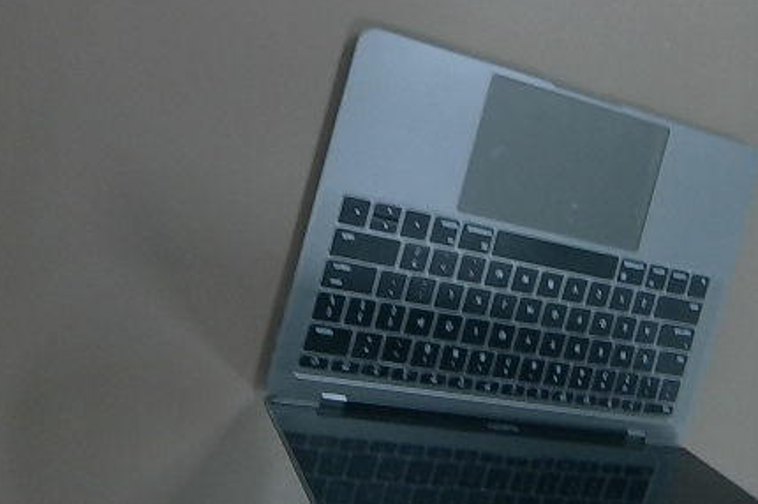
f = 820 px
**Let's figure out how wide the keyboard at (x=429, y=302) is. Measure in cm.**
I'd say 10.1 cm.

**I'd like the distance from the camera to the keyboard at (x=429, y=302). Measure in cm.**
Maybe 47.9 cm.

